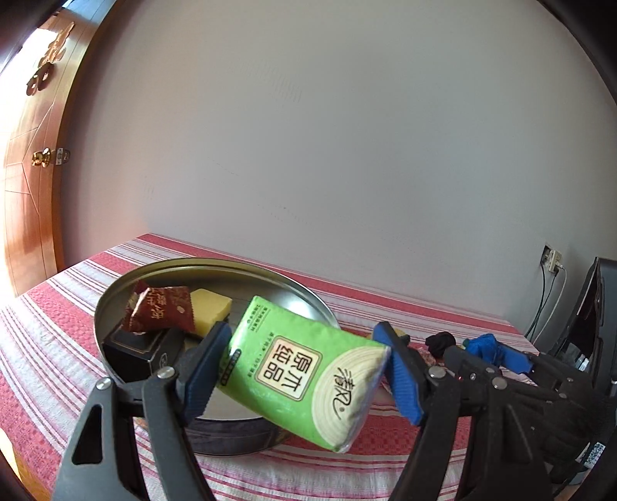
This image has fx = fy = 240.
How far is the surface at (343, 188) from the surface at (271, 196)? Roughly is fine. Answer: About 155mm, straight-line.
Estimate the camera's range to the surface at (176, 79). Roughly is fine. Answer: It's roughly 399mm from the lens.
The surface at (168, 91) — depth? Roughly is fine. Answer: Estimated at 409mm.
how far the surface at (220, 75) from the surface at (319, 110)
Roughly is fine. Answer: roughly 258mm
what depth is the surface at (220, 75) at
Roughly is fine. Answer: Approximately 400mm.
